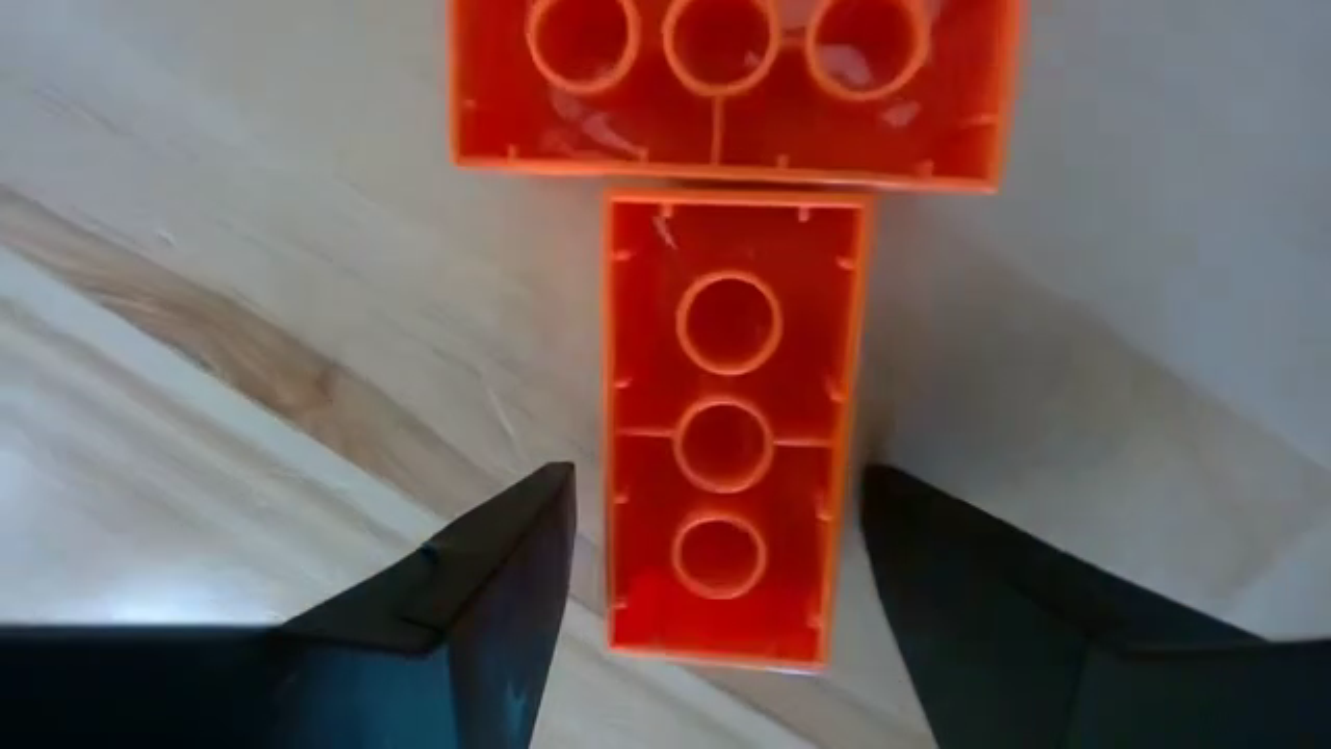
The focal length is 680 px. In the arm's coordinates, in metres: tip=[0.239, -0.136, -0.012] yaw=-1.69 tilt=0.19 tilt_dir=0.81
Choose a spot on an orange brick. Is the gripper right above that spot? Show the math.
Orange brick: pixel (733, 425)
Spot straight below the gripper: (732, 498)
Gap right in the picture: about 0.000 m
Gap up in the picture: about 0.015 m
Picture right, in the arm's axes = (cos(yaw), sin(yaw)) = (cos(-1.69), sin(-1.69)) = (-0.119, -0.993)
Picture up, in the arm's axes = (-sin(yaw), cos(yaw)) = (0.993, -0.119)
Move = gap right * picture right + gap up * picture up = 0.000 * (-0.119, -0.993) + 0.015 * (0.993, -0.119) = (0.015, -0.002) m
New position = tip + move = (0.239, -0.136) + (0.015, -0.002) = (0.254, -0.138) m
Length of the move = sqrt(0.015^2 + (-0.002)^2) = 0.015 m
Lined up (within 0.02 m)? 0.015 < 0.02, so yes
